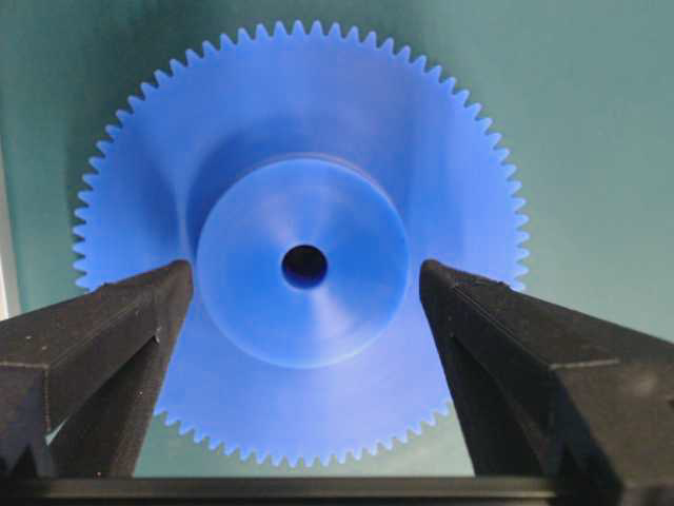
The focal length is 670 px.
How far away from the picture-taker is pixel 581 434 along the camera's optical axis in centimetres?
8.0

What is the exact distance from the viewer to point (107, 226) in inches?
6.35

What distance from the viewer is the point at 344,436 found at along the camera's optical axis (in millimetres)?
179

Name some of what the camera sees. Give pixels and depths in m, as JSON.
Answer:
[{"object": "small gear", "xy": [299, 248], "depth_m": 0.163}]

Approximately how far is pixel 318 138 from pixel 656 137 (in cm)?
10.3

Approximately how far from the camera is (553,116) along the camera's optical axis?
18.8cm

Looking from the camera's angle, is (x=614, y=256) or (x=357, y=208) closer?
(x=357, y=208)

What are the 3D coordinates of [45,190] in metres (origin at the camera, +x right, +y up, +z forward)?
(-0.075, 0.016, 0.179)

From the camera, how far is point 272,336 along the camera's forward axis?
15.9 cm

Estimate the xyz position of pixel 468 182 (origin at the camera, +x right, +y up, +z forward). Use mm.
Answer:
(35, 16, 162)

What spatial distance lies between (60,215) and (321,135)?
0.076 metres

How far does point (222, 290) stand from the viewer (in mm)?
157

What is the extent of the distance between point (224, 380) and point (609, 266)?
11.6 cm

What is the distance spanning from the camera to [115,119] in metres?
0.175

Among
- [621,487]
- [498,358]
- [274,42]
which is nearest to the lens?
[621,487]

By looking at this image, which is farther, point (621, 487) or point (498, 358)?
point (498, 358)

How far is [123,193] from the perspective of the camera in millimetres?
159

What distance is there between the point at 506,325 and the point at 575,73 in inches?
4.22
